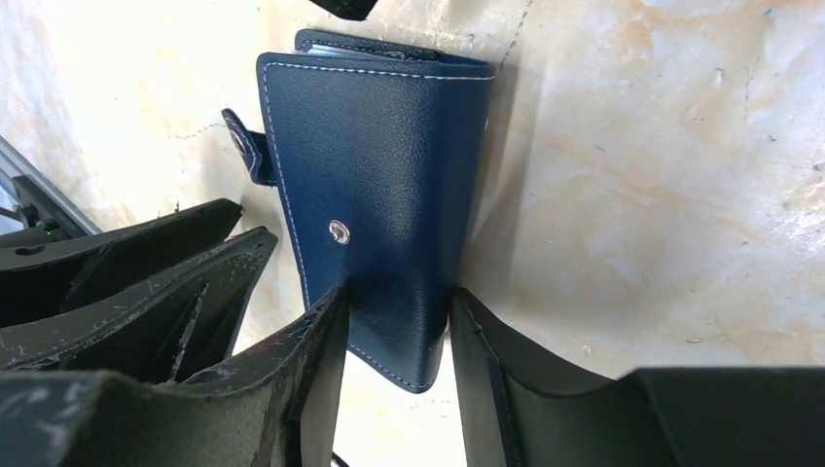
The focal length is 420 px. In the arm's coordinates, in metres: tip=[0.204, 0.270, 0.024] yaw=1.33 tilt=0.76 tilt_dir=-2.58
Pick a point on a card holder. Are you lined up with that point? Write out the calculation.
Card holder: at (374, 104)
Spot straight below the gripper: (401, 294)
Error right in the image ≈ 0.004 m
Error up in the image ≈ 0.066 m
Image right, in the arm's axes = (cos(yaw), sin(yaw)) = (cos(1.33), sin(1.33)) = (0.238, 0.971)
Image up, in the arm's axes = (-sin(yaw), cos(yaw)) = (-0.971, 0.238)
Move = error right × image right + error up × image up = 0.004 × (0.238, 0.971) + 0.066 × (-0.971, 0.238) = (-0.063, 0.020) m
Target = tip + move = (0.204, 0.270) + (-0.063, 0.020) = (0.141, 0.290) m
Length of the move = √((-0.063)² + 0.020²) = 0.066 m
Lined up (within 0.02 m)? 0.066 ≥ 0.02, so no
